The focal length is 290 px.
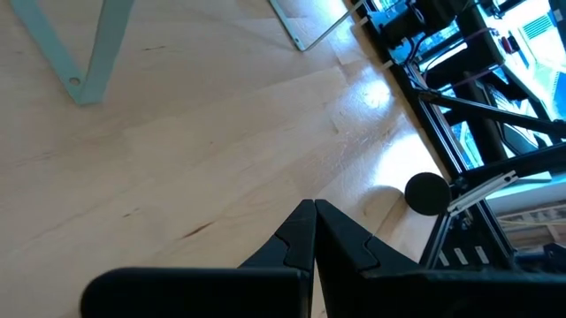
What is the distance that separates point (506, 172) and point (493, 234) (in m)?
0.158

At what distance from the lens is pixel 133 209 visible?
0.209 meters

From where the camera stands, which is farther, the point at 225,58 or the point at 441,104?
the point at 441,104

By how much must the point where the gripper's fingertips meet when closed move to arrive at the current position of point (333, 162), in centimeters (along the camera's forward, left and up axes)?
(27.4, -5.4, 1.8)

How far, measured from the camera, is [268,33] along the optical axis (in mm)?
392

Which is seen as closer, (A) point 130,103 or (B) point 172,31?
(A) point 130,103

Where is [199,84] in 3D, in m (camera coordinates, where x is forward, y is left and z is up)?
(0.286, 0.087, 0.078)

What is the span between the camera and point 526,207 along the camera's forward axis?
111.32 inches

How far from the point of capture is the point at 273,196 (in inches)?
11.75

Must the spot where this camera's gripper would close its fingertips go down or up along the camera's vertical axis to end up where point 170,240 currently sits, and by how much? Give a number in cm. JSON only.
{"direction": "down", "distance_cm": 4.1}

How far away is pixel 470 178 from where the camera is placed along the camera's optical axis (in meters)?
0.614

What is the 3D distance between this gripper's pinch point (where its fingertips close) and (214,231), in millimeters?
157

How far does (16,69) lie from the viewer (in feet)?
0.632

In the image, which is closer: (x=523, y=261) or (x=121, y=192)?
(x=121, y=192)

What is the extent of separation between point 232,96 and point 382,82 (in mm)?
387

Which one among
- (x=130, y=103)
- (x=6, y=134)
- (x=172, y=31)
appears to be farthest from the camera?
(x=172, y=31)

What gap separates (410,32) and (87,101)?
0.604m

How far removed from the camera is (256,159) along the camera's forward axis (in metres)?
0.300

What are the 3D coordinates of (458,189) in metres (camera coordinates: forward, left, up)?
(0.608, -0.370, -0.059)

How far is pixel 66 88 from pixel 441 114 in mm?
791

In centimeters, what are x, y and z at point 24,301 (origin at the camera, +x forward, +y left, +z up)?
(15.8, 14.5, -7.8)

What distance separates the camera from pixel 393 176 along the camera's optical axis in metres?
0.478

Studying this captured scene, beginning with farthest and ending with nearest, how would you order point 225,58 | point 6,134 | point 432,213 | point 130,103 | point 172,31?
point 432,213
point 225,58
point 172,31
point 130,103
point 6,134

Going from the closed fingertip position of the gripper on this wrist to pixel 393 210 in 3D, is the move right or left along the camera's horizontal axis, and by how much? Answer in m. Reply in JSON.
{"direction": "right", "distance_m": 0.155}

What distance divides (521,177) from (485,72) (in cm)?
43.6

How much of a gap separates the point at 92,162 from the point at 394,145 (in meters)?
0.465

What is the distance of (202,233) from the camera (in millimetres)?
236
